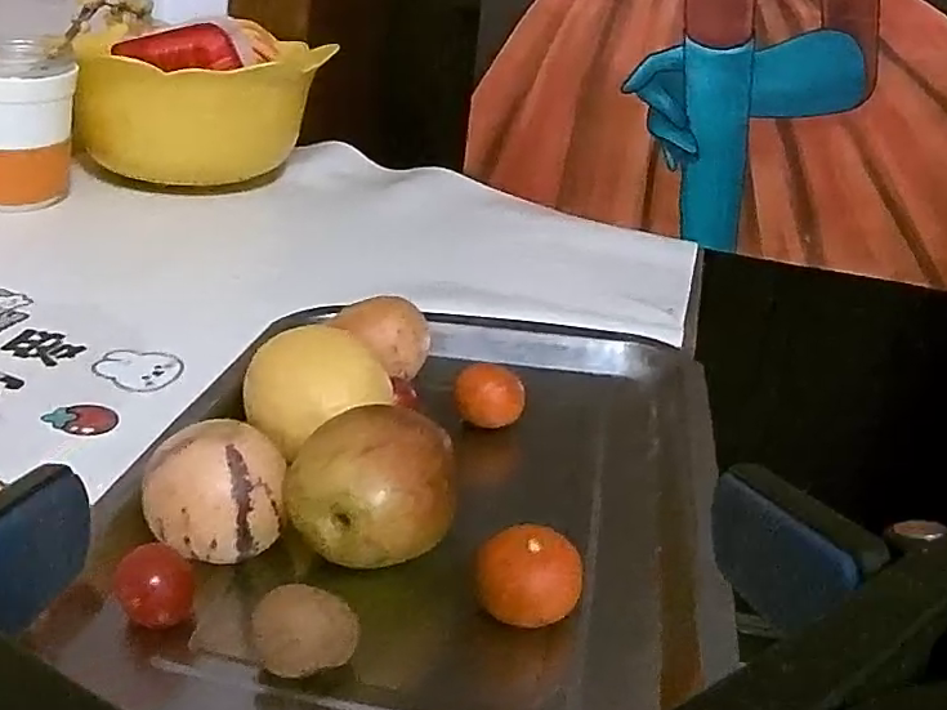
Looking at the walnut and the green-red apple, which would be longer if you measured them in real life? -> The green-red apple.
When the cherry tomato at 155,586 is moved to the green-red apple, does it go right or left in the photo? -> Right.
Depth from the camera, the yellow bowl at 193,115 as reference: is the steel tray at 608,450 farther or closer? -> Closer.
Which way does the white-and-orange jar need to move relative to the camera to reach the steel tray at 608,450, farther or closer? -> Closer.
